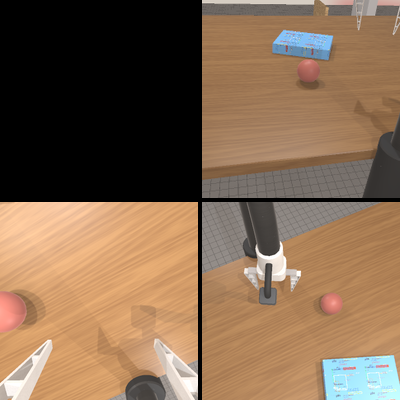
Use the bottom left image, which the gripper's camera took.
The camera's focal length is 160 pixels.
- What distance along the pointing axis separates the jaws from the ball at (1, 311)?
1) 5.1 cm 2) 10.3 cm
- 2)
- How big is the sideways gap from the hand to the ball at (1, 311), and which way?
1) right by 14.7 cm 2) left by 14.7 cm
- 2)
